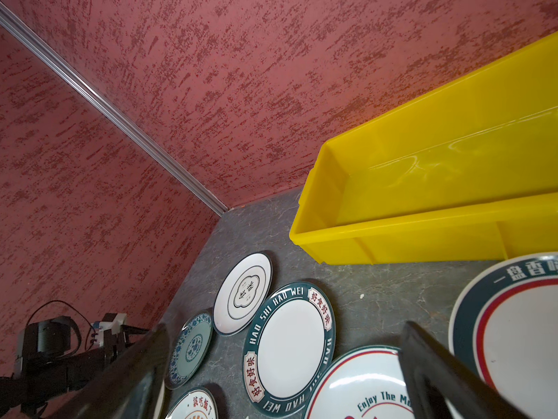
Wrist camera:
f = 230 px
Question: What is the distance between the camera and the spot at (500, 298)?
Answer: 237 millimeters from the camera.

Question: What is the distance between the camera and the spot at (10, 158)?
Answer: 616 millimeters from the camera.

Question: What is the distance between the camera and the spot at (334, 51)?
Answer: 408 millimeters from the camera.

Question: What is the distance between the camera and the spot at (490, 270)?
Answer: 248 millimeters from the camera.

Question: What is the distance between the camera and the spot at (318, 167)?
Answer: 471 millimeters from the camera.

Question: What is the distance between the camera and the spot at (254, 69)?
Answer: 487 millimeters from the camera.

